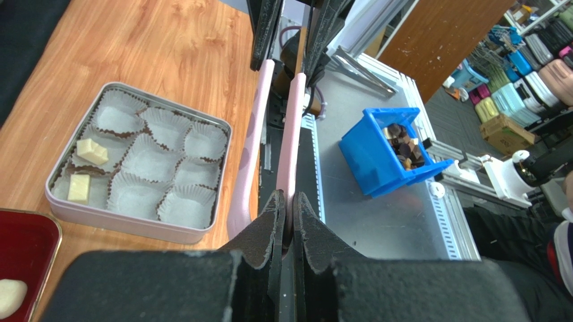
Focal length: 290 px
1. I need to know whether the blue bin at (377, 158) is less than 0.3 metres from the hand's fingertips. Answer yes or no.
no
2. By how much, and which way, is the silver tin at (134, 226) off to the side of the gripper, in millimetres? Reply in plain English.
Centering the tool tip on the silver tin at (134, 226) calls for a sideways translation of 183 millimetres left.
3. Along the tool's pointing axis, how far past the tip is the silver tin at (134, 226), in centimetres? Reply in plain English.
Measured along the approach axis, the fingertips are short of the silver tin at (134, 226) by 7.8 centimetres.
